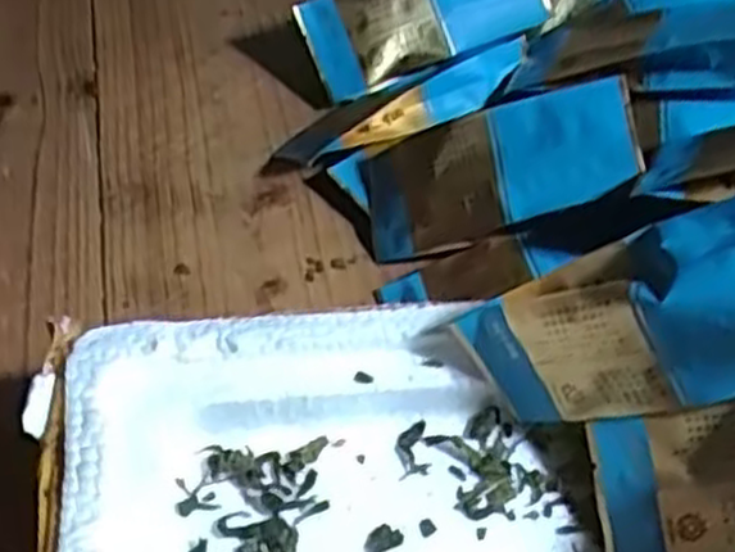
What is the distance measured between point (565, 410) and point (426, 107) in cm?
19.0

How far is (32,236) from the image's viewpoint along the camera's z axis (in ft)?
1.48

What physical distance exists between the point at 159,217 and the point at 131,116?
3.42 inches

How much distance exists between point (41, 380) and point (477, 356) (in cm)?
15.5

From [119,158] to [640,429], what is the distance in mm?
293

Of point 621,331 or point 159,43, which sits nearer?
point 621,331

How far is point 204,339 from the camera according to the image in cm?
35.6

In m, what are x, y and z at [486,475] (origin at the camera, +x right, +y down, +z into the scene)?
(0.044, 0.074, 0.361)

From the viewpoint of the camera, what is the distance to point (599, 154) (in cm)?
41.7

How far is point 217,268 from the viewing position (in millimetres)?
456

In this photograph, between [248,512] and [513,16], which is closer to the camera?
[248,512]

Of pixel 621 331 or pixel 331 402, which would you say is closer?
pixel 621 331

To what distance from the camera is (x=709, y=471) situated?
1.073 feet

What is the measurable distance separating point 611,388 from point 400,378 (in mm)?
78

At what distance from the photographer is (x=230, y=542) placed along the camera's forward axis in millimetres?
333

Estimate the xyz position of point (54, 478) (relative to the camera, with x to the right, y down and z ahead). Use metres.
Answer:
(-0.101, 0.065, 0.320)

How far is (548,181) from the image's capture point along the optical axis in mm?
426

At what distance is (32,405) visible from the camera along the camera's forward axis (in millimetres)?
327

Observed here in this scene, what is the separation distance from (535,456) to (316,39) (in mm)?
280

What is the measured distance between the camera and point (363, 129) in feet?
1.57

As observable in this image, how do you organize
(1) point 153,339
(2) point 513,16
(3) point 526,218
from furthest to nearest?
1. (2) point 513,16
2. (3) point 526,218
3. (1) point 153,339

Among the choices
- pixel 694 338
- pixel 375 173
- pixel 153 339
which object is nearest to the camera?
pixel 694 338

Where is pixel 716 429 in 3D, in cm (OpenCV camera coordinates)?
(12.1, 5.3, 33.2)
